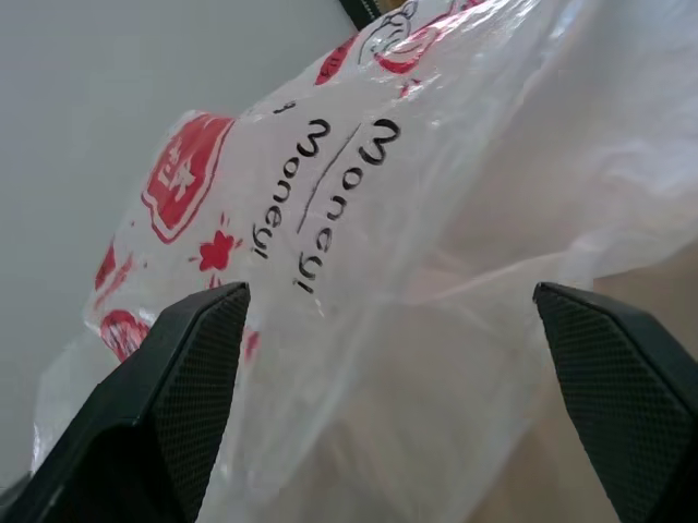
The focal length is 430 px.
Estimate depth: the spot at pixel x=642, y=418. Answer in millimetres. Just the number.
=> 67
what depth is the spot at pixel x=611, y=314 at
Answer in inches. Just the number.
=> 3.1
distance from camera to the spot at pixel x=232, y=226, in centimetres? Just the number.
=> 17.1
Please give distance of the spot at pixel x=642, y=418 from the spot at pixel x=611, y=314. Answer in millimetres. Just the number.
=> 19
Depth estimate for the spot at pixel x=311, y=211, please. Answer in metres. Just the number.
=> 0.141
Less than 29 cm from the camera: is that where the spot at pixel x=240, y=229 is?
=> Yes.
